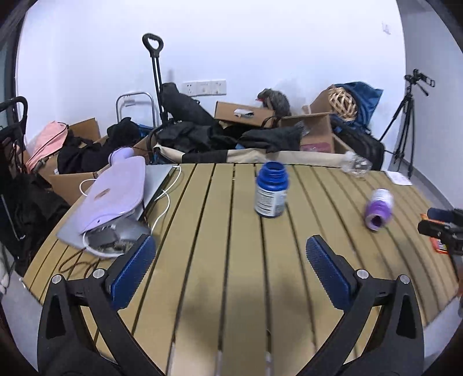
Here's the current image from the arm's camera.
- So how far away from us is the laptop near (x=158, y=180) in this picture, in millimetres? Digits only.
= 415
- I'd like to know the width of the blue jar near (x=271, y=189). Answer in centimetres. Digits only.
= 5.7
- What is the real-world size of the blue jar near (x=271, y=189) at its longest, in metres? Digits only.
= 0.107
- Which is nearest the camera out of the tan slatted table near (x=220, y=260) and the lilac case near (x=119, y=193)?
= tan slatted table
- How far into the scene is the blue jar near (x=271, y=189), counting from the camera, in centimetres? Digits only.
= 30.2
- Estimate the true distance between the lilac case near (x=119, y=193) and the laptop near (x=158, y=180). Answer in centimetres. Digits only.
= 12.2
